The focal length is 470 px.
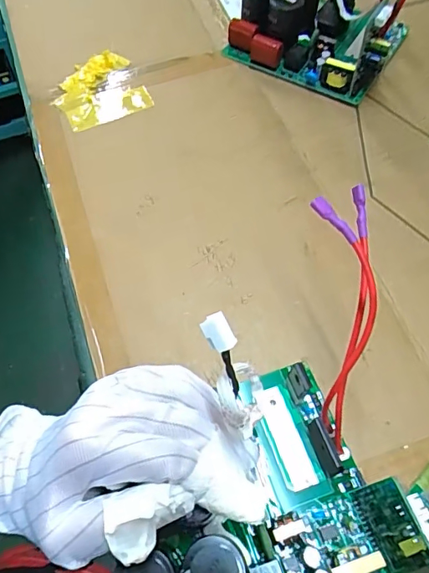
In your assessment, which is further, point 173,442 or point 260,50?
point 260,50

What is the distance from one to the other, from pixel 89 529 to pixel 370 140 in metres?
0.36

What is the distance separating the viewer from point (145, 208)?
1.202ft

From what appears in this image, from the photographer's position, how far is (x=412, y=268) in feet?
1.13

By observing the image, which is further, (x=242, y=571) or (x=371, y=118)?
(x=371, y=118)

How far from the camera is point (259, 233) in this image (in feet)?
1.16

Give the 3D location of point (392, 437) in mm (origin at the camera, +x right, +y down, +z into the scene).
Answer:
(106, 90, 289)

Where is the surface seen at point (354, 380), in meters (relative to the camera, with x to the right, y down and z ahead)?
(0.088, 0.059, 0.304)

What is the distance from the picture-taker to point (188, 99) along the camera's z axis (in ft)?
1.38

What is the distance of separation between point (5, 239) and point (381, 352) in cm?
106.0

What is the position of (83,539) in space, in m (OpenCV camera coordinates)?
(-0.057, 0.110, 0.203)

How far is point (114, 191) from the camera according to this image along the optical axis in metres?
0.38

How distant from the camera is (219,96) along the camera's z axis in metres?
0.42

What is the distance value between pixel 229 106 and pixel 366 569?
1.146ft

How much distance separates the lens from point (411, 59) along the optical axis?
457 millimetres

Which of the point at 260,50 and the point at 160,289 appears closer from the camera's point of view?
the point at 160,289

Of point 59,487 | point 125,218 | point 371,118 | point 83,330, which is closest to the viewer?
point 59,487

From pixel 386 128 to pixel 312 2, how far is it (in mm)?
142

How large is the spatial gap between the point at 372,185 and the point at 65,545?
0.33 meters

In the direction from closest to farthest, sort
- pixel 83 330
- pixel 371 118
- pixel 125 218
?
pixel 83 330 < pixel 125 218 < pixel 371 118

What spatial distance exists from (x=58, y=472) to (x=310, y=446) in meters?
0.15

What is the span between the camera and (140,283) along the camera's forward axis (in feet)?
1.09

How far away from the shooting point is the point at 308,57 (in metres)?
0.44
